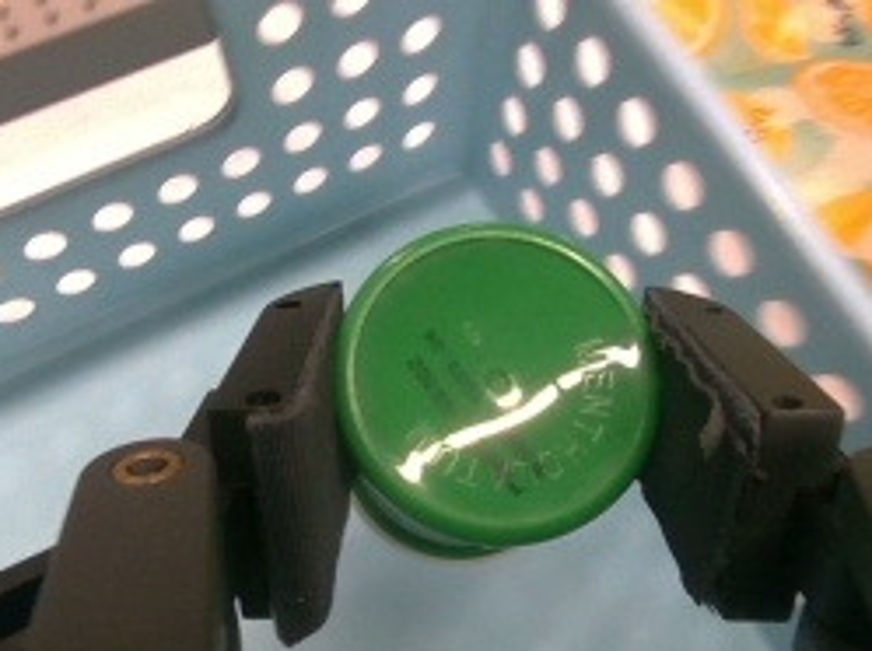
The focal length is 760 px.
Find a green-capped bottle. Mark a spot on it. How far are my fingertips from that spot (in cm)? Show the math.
Where the fingertips would meet: pixel (474, 387), depth ≈ 10.8 cm
Green-capped bottle: pixel (495, 404), depth ≈ 8.2 cm
Ahead = object depth - fingertip depth = 8.2 - 10.8 = -2.6 cm
Right of the fingertips ≈ 0.1 cm
Down from the fingertips ≈ 0.3 cm
Straight-line distance = √(ahead² + right² + down²) = √((-2.6)² + 0.1² + 0.3²) = 2.6 cm
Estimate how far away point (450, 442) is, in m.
0.08
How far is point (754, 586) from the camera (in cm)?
8.3
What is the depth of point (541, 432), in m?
0.08
